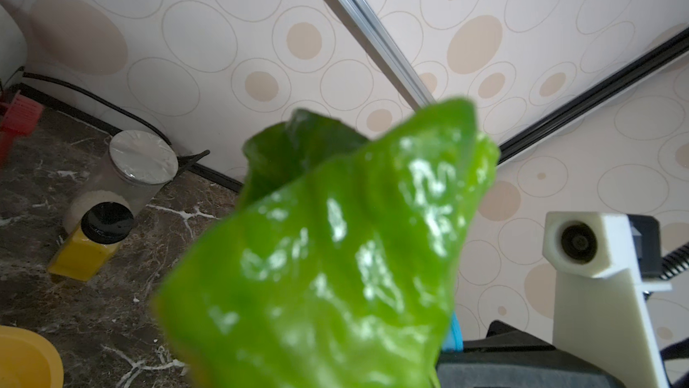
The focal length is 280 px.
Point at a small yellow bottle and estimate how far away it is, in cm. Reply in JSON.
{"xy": [101, 231], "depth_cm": 29.3}
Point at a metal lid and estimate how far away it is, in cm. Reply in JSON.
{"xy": [143, 156], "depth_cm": 31.8}
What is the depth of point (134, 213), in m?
0.352
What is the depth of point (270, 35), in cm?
45.0
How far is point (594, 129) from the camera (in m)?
0.651
